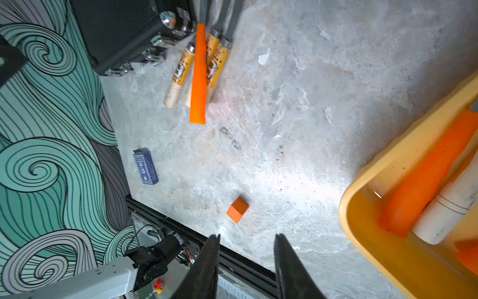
Looking at the image, is the yellow tray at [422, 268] situated on the gripper's left or right?
A: left
B: right
B

What distance along the pointing axis separates the jaws from the orange handle at [200, 84]?
A: 34cm
B: 23cm
C: 73cm
D: 50cm
B

how far should the hand go to the side and up or down to be in front of the orange handle at [200, 84]
A: left by 7cm / down by 5cm
B: right by 7cm / down by 5cm
C: right by 7cm / up by 5cm
D: left by 7cm / up by 5cm
D

